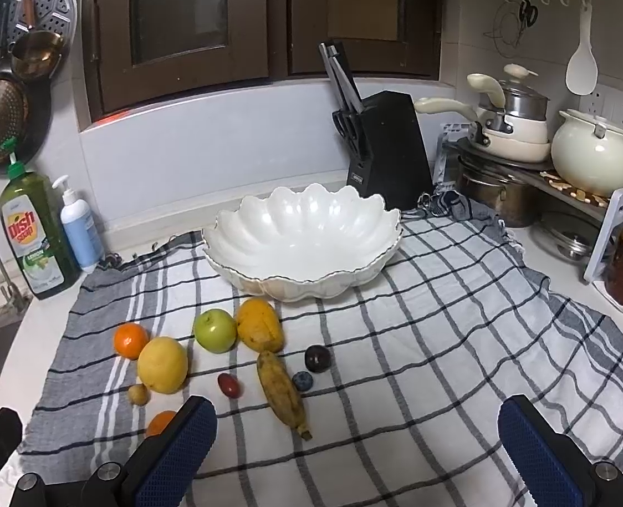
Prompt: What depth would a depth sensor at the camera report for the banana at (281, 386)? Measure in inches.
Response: 11.8 inches

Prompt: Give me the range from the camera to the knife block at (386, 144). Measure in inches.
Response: 22.4 inches

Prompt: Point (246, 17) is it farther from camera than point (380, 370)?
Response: Yes

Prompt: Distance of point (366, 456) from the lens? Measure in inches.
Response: 9.9 inches

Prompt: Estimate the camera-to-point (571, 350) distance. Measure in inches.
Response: 12.2 inches

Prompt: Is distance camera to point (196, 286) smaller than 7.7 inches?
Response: No

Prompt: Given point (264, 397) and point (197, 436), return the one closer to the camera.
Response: Point (197, 436)

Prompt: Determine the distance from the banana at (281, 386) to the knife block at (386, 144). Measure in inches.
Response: 17.4 inches

